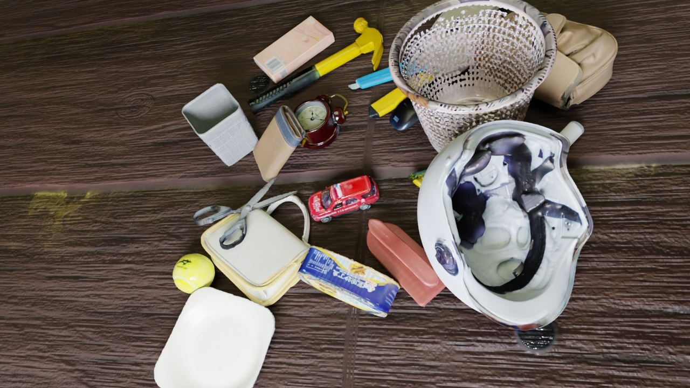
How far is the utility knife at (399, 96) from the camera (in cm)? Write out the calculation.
Edges: (368, 116), (427, 78)
True span across the line of sight: about 12.9 cm
Span in the image = sqrt((427 - 368)^2 + (116 - 78)^2) = 70 px
Focal length: about 490 px
Depth = focal length * true span / span in the image = 490 * 12.9 / 70 = 90.3 cm
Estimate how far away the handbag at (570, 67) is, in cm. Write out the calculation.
Edges: (561, 14), (561, 108)
True span across the line of sight: about 15.7 cm
Span in the image = 108 - 14 = 94 px
Depth = focal length * true span / span in the image = 490 * 15.7 / 94 = 81.8 cm
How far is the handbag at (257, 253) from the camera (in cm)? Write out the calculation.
Edges: (222, 273), (305, 206)
True span across the line of sight: about 17.4 cm
Span in the image = sqrt((305 - 222)^2 + (273 - 206)^2) = 107 px
Depth = focal length * true span / span in the image = 490 * 17.4 / 107 = 79.7 cm
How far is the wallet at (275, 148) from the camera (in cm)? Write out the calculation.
Edges: (295, 116), (259, 170)
True span across the line of sight: about 11.6 cm
Span in the image = sqrt((295 - 259)^2 + (170 - 116)^2) = 65 px
Depth = focal length * true span / span in the image = 490 * 11.6 / 65 = 87.4 cm
